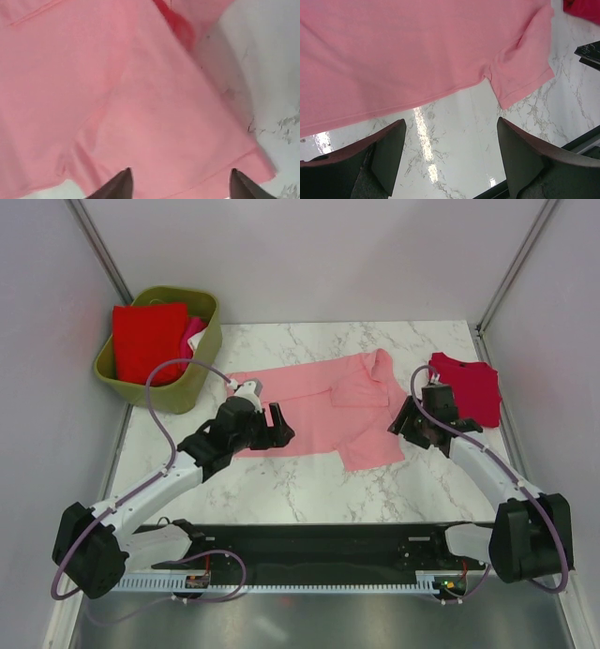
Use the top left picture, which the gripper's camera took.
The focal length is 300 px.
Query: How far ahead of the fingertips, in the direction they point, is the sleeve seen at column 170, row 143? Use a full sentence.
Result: Projected onto the approach axis, the distance from the fingertips to the sleeve seen at column 170, row 143 comes to 0.068 meters.
